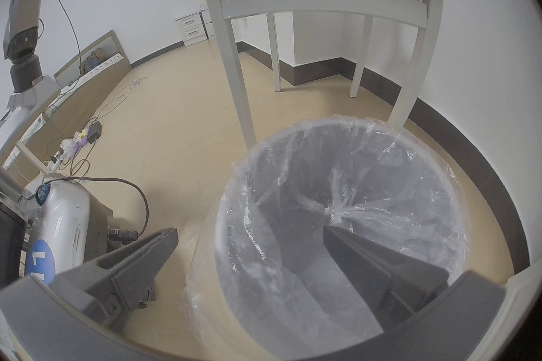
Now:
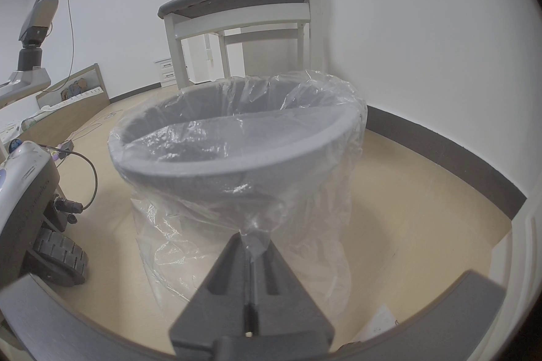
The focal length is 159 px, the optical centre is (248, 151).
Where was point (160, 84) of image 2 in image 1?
[183, 43]
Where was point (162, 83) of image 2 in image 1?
[185, 42]
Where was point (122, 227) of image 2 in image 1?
[182, 242]
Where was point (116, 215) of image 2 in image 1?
[171, 226]
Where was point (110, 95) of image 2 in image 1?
[131, 60]
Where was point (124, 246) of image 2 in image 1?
[188, 263]
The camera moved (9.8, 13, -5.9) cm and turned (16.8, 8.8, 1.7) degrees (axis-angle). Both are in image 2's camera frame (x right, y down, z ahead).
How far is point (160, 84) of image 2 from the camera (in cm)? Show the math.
In image 1: (183, 43)
Lens distortion: too large to triangulate
Depth by eye ~ 249.6 cm
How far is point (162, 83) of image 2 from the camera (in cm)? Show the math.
In image 1: (185, 42)
Lens distortion: too large to triangulate
Depth by eye ~ 240.6 cm
